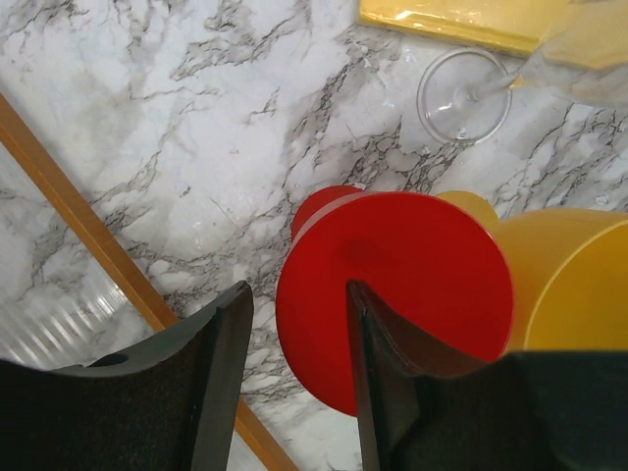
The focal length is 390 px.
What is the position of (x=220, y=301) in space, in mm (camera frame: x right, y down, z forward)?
(-30, 19, 118)

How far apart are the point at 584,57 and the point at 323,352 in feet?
0.46

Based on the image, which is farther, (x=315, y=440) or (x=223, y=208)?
(x=315, y=440)

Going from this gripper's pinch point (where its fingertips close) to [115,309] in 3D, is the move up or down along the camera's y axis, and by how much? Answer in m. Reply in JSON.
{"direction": "down", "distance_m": 0.035}

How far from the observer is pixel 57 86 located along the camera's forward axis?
26.4 centimetres

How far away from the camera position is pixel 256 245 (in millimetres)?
293

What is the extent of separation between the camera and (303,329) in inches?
5.17

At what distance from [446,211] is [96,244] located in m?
0.23

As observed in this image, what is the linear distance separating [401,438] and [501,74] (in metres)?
0.28

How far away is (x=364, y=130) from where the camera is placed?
0.918ft

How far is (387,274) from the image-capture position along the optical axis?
0.433 ft

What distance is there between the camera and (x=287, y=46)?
0.873 ft

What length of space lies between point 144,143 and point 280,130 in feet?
0.32

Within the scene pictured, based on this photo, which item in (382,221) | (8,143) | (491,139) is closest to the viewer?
(382,221)

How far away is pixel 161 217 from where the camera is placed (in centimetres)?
28.5

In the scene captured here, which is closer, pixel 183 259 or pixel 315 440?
pixel 183 259

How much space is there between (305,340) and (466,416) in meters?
0.09

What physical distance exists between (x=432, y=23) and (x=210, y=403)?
26.7 centimetres

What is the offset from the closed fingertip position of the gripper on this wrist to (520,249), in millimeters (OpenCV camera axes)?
(90, -15, 7)

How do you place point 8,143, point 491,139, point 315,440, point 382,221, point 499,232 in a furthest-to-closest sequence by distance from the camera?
point 315,440
point 491,139
point 8,143
point 499,232
point 382,221

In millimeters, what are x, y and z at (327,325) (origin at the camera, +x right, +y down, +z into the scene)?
(3, 29, 133)

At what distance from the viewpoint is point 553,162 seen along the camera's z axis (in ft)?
0.96

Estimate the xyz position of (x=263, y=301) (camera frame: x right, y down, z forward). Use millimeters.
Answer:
(-42, 48, 302)

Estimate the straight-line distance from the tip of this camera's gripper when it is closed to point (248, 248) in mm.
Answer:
151

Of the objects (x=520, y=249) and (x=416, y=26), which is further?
(x=416, y=26)

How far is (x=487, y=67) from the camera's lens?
0.27 meters

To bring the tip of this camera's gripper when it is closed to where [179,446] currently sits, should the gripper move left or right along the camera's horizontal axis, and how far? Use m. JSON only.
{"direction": "left", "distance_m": 0.020}
